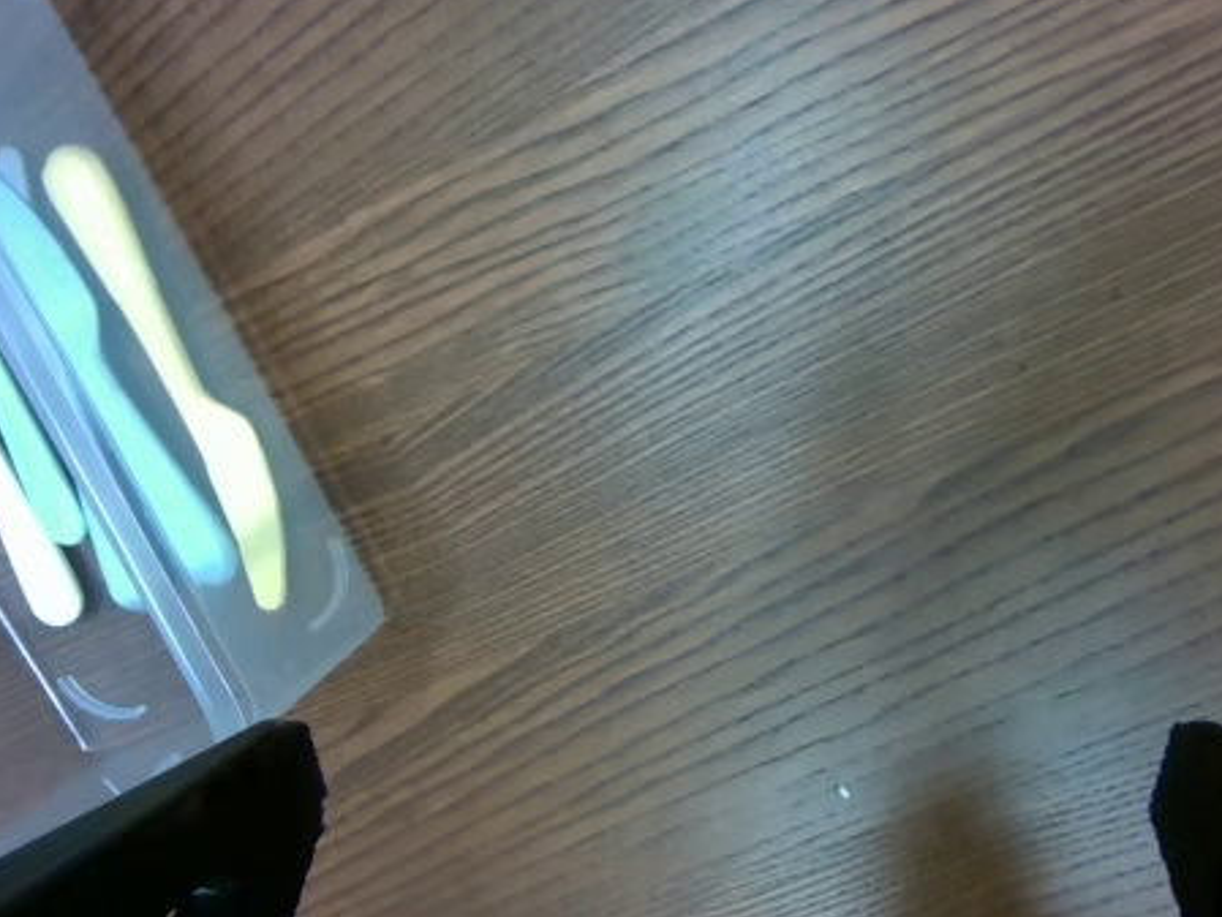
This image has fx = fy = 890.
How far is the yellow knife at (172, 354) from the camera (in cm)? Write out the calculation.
Physical size ~ 16.6 cm
Edge pixels: (67, 148), (285, 574)
Size in pixels = sqrt((285 - 67)**2 + (574 - 148)**2) = 479 px
Depth = focal length * physical size / size in pixels = 890 * 16.6 / 479 = 30.8 cm
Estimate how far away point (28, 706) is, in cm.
36.8
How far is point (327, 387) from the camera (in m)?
0.32
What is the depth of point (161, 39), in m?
0.30
